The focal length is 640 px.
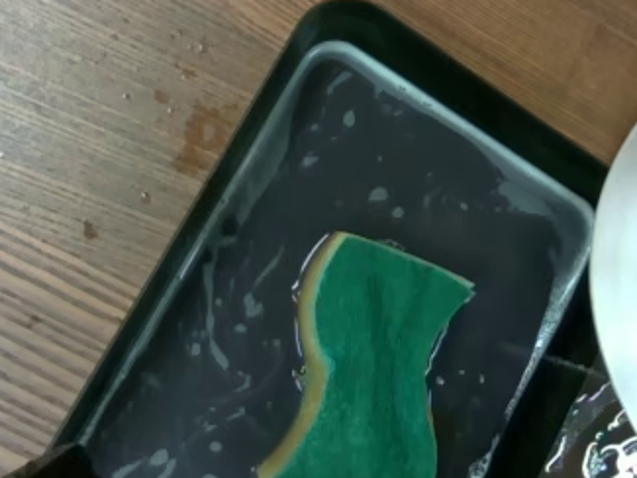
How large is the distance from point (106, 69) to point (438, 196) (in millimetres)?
153

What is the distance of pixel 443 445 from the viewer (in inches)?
11.69

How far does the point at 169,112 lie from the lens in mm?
287

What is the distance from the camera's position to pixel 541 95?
312 mm

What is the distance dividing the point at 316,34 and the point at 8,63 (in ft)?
0.41

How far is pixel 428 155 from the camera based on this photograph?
0.981 ft

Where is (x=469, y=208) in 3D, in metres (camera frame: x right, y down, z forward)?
(0.073, -0.015, 0.301)

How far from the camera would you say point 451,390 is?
0.978 feet

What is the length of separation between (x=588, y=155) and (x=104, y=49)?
0.758 feet

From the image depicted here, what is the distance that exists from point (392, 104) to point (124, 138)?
0.12 metres

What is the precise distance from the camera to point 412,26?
30.3 centimetres

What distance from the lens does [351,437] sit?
276mm

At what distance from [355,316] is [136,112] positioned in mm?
127

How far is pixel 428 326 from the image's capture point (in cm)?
28.3

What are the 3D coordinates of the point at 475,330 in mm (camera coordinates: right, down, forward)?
(76, 44, 301)

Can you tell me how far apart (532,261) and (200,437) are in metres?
0.17

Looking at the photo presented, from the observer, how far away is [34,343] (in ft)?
0.91

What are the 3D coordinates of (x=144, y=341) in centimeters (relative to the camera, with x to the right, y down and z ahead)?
(-7.2, 4.4, 28.2)
